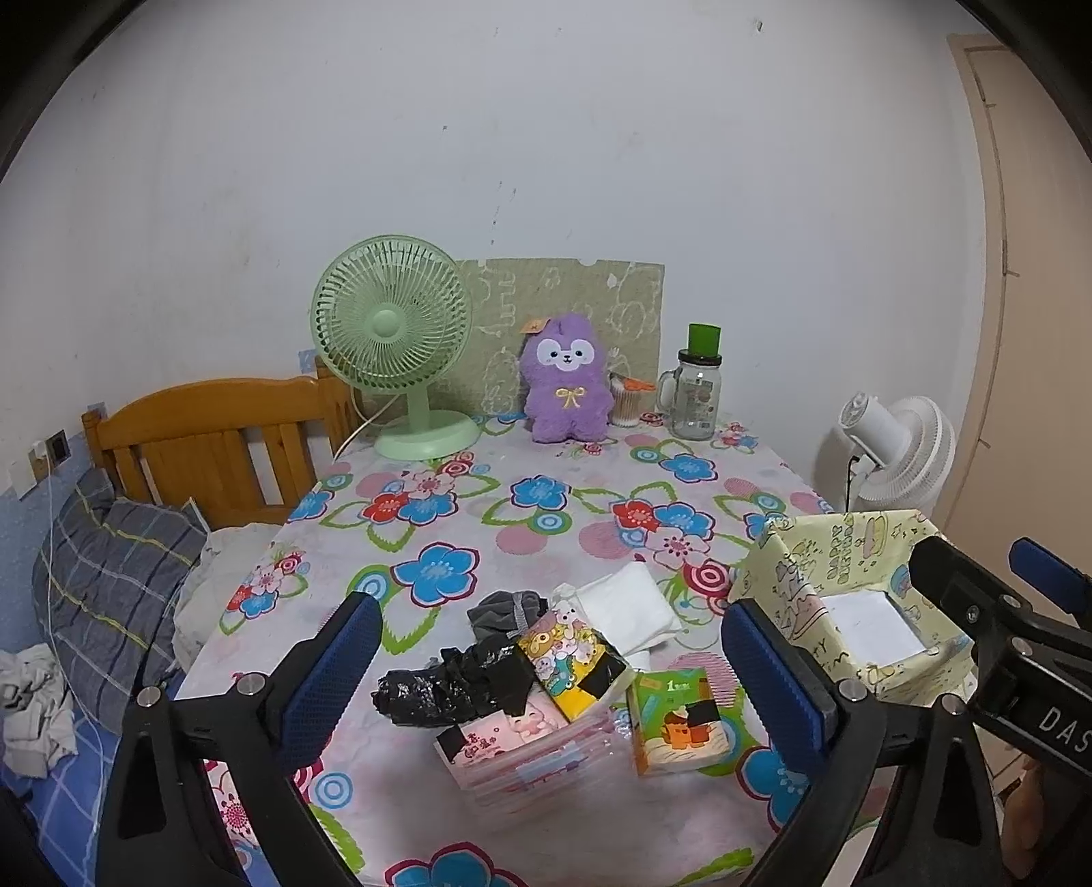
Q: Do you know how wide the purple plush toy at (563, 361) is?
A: 12cm
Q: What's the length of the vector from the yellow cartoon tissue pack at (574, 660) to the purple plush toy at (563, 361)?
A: 48cm
